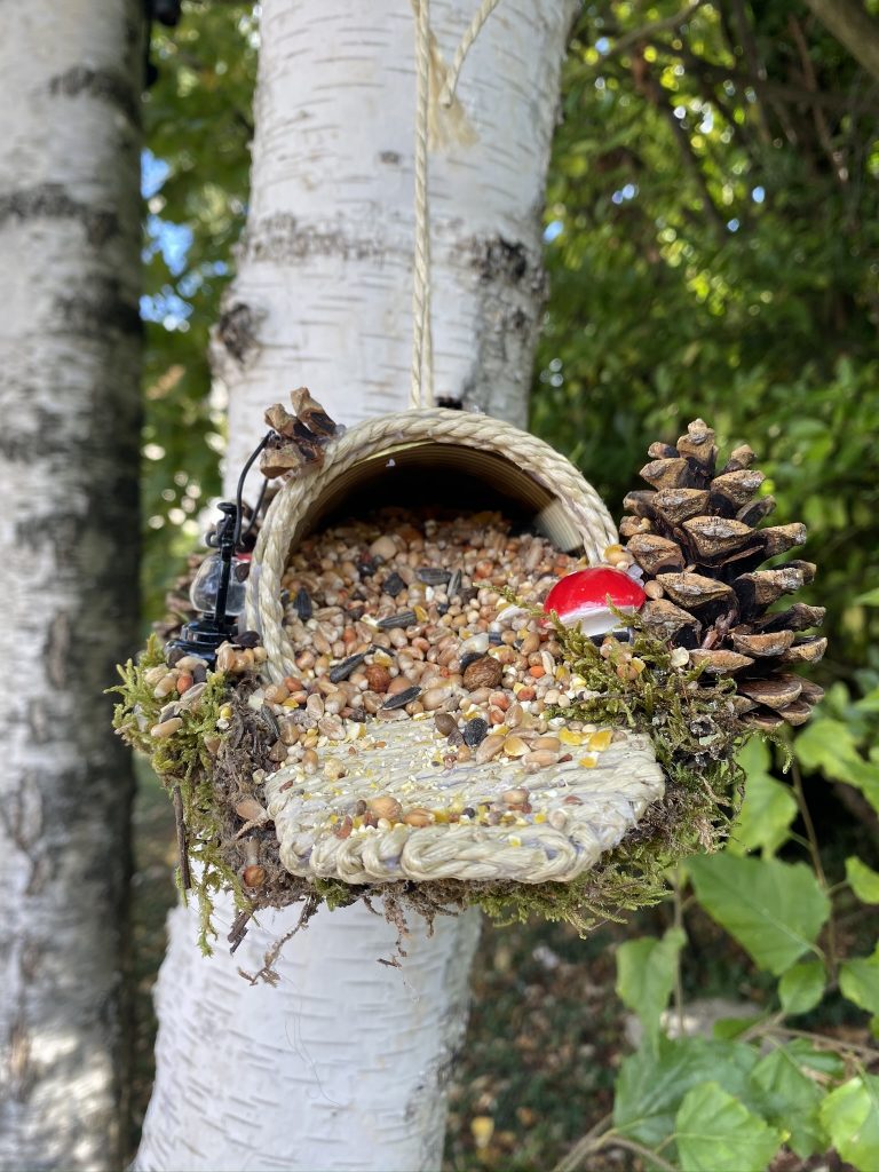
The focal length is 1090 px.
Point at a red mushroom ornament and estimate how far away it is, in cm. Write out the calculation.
Pixel: (594, 599)
Edges: (544, 604), (643, 593)
Size in the image = √((643 - 544)² + (604 - 593)²) = 100 px
Real size ≈ 2.7 cm
Depth = focal length · real size / size in the image = 1090 · 2.7 / 100 = 29.4 cm
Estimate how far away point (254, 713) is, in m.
0.295
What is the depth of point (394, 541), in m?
0.375
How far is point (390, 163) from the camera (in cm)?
37.3
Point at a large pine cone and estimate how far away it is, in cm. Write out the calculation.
Pixel: (723, 577)
Edges: (667, 445), (789, 722)
Size in the image = √((789 - 667)² + (722 - 445)²) = 303 px
Real size ≈ 8.0 cm
Depth = focal length · real size / size in the image = 1090 · 8.0 / 303 = 28.8 cm
